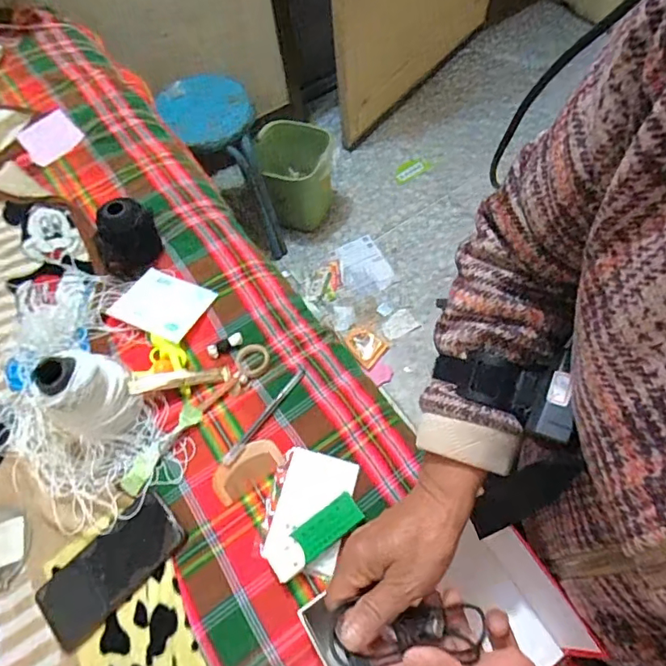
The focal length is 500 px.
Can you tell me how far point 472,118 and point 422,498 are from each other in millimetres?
1710

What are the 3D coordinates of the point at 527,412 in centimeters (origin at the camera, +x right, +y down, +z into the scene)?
(13.9, 5.7, 35.5)

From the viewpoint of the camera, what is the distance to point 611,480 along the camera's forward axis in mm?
245

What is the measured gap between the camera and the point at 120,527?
559 millimetres

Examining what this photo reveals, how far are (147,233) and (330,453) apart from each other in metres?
0.418

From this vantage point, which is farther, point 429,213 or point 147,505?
point 429,213

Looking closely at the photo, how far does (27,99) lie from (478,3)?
5.557 feet

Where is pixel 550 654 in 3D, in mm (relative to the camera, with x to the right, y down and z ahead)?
(191, 282, 435)

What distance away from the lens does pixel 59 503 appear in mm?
581

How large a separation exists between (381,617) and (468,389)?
166mm

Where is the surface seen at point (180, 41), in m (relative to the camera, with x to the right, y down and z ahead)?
(-0.427, -0.816, 1.386)

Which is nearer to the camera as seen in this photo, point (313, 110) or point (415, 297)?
point (415, 297)

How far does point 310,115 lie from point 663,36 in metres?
1.859

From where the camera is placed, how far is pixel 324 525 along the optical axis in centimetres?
52.7

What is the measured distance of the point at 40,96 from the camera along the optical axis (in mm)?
926

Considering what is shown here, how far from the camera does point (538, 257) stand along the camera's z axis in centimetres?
32.9

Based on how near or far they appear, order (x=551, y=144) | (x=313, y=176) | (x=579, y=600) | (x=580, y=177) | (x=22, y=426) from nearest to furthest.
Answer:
(x=580, y=177)
(x=551, y=144)
(x=579, y=600)
(x=22, y=426)
(x=313, y=176)

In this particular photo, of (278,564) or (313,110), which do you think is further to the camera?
(313,110)

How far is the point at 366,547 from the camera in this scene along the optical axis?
1.151ft

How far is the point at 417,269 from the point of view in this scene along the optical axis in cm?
149.5

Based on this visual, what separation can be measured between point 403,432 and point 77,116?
810 millimetres

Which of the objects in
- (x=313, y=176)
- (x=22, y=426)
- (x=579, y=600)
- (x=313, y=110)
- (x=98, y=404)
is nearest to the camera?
(x=579, y=600)

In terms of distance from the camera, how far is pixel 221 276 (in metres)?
0.723
